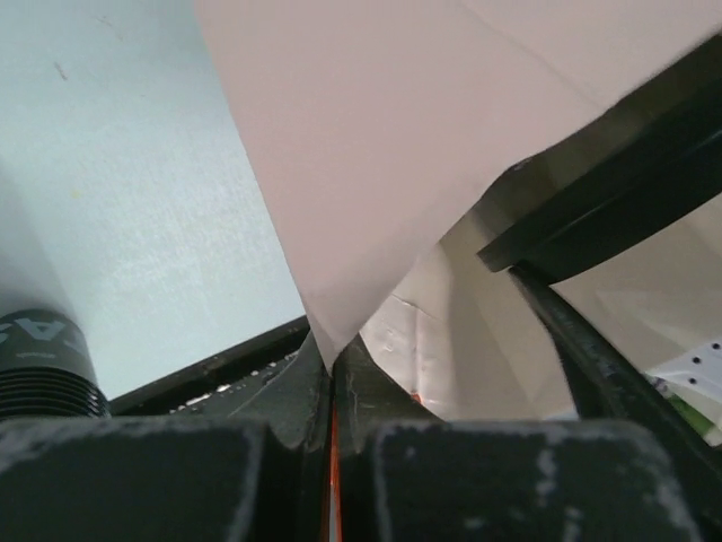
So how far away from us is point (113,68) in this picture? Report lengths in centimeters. roughly 28.6 centimeters
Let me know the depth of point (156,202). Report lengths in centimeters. roughly 33.3 centimeters
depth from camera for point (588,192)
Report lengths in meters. roughly 0.116 meters
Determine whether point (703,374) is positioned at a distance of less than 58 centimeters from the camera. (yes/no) yes
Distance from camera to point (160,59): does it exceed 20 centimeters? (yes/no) yes
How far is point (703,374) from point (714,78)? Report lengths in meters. roughly 0.379 meters
